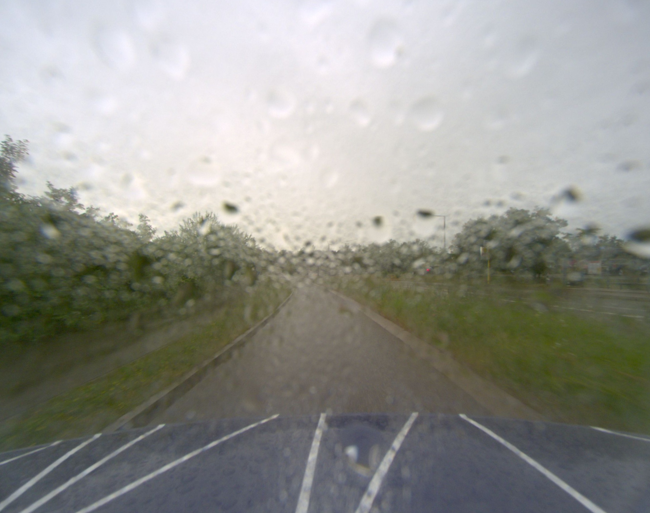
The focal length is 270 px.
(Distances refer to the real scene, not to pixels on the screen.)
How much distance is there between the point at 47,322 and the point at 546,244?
91.8ft

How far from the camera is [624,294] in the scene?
47.3ft

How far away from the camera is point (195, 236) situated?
2556 cm

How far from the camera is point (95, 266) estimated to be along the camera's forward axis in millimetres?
10008

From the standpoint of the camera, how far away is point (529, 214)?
23.3 m

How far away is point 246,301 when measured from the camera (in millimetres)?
12099

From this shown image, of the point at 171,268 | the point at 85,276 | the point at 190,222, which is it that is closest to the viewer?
the point at 85,276

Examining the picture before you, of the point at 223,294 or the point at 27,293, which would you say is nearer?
the point at 27,293

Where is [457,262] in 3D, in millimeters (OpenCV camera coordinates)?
(14889, 730, 30357)

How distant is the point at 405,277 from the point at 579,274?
84.3 ft

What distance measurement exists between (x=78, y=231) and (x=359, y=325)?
12.7 m

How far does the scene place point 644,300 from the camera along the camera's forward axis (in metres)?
12.1

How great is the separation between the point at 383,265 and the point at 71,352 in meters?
62.9

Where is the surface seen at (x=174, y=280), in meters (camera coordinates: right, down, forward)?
(-8.36, 1.38, 14.98)

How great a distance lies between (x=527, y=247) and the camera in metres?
21.5

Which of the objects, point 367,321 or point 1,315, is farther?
point 367,321

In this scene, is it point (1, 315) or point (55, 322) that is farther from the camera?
point (55, 322)

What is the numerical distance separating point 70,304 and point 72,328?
4.53 ft

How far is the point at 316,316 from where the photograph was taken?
11326mm

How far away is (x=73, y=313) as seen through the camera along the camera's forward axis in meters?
6.93

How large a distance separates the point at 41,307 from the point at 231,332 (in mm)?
4765

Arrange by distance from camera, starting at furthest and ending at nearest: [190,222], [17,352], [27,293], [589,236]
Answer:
1. [589,236]
2. [190,222]
3. [27,293]
4. [17,352]

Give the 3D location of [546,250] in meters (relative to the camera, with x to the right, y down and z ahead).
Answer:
(17.66, -0.41, 21.72)
